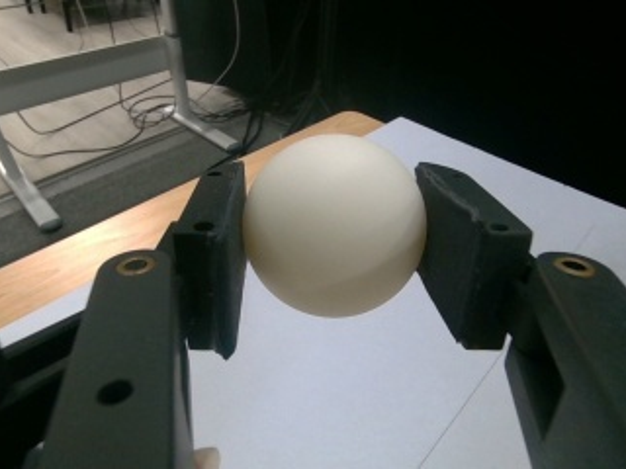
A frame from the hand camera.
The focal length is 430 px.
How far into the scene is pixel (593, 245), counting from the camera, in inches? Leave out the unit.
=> 18.0
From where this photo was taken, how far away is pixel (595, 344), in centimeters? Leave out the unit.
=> 6.0
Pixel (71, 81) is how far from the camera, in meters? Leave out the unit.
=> 1.591
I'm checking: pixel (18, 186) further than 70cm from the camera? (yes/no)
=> Yes
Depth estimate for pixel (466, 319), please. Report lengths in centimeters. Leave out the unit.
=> 8.8
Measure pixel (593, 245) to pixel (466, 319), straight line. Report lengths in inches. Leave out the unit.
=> 17.9
